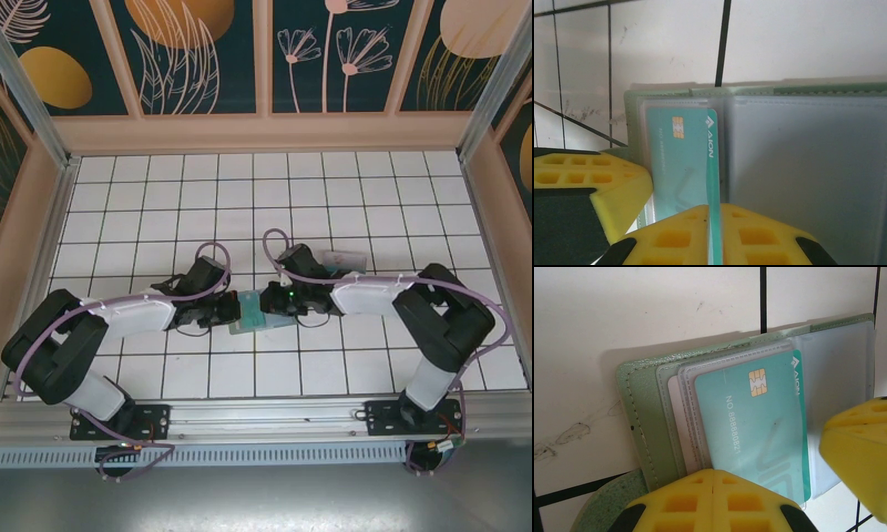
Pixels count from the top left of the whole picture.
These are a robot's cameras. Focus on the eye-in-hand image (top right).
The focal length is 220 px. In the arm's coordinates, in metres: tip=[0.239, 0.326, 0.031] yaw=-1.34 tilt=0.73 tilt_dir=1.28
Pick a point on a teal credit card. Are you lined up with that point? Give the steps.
Teal credit card: at (680, 160)
Going straight down, the gripper lands at: (733, 203)
Error right in the picture ≈ -0.033 m
Error up in the picture ≈ 0.018 m
Picture right, in the arm's axes = (cos(yaw), sin(yaw)) = (cos(-1.34), sin(-1.34)) = (0.229, -0.973)
Picture up, in the arm's axes = (-sin(yaw), cos(yaw)) = (0.973, 0.229)
Move = error right × picture right + error up × picture up = -0.033 × (0.229, -0.973) + 0.018 × (0.973, 0.229) = (0.010, 0.036) m
Goal = tip + move = (0.239, 0.326) + (0.010, 0.036) = (0.249, 0.362) m
Length of the move = √(0.010² + 0.036²) = 0.037 m
Lined up (within 0.02 m)? 0.037 ≥ 0.02, so no
